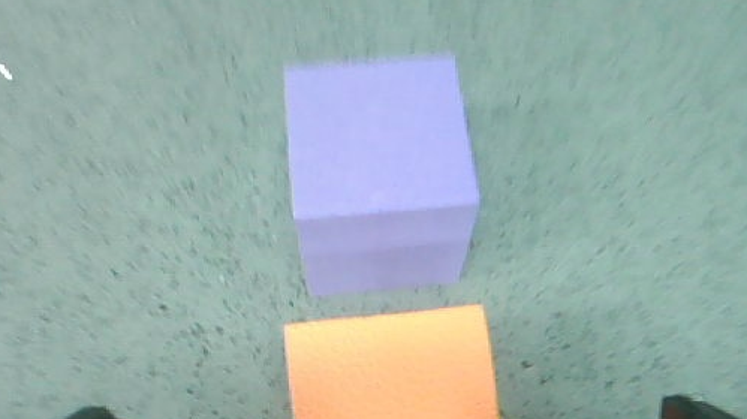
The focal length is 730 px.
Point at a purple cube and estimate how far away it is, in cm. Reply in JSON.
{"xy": [385, 199], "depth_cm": 23.4}
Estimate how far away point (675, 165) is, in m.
0.315
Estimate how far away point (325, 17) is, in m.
0.345
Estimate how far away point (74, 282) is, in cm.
28.6
